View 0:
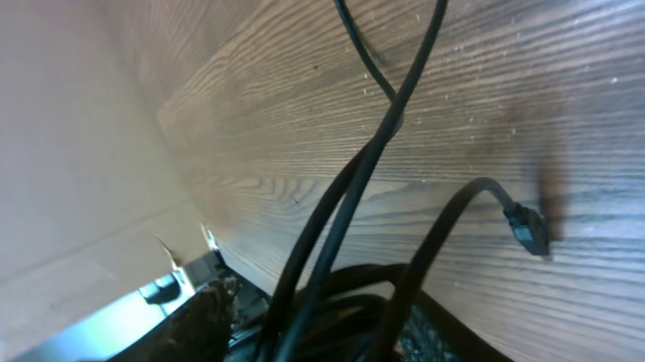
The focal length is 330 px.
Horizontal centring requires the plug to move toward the left.
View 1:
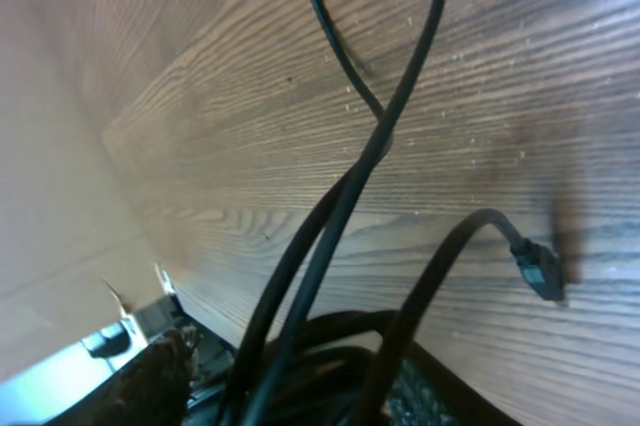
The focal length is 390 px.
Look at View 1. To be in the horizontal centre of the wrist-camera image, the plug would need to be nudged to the left.
